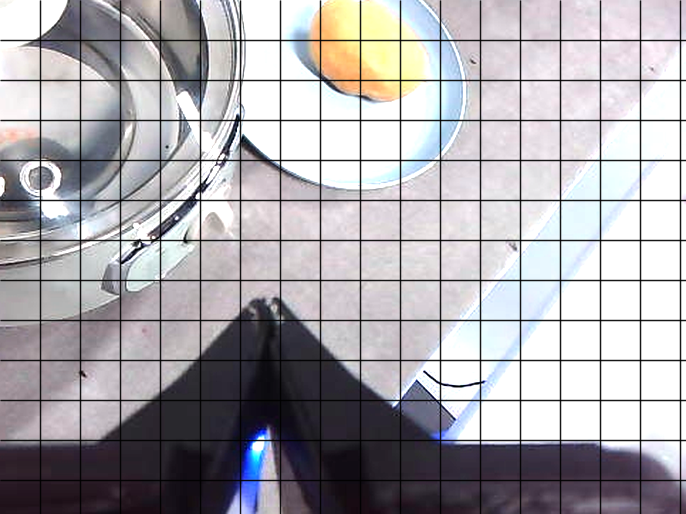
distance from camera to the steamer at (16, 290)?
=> 29.9 centimetres.
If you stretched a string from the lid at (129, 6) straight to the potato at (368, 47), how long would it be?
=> 16.8 centimetres.
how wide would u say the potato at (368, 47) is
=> 6.7 centimetres.
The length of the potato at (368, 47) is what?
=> 9.4 centimetres.
